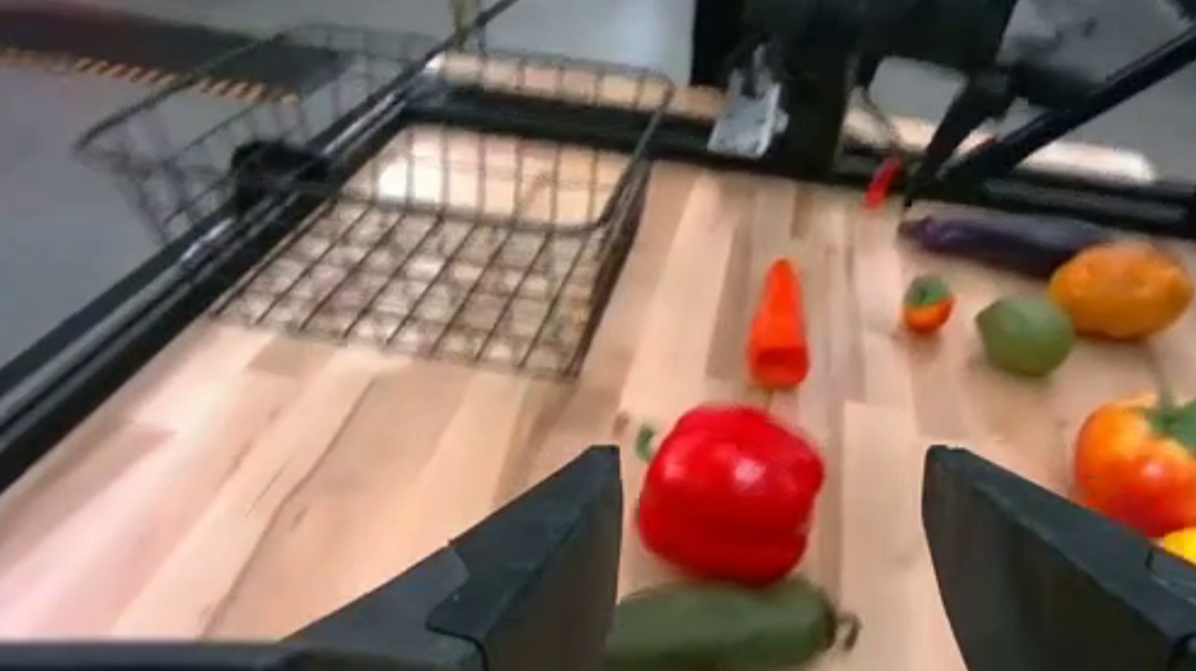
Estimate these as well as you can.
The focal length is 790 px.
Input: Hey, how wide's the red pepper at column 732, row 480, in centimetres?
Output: 7
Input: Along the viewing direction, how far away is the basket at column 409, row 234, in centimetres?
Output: 58
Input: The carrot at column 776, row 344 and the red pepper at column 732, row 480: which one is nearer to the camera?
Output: red pepper
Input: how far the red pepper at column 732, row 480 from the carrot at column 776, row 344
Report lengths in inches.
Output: 6
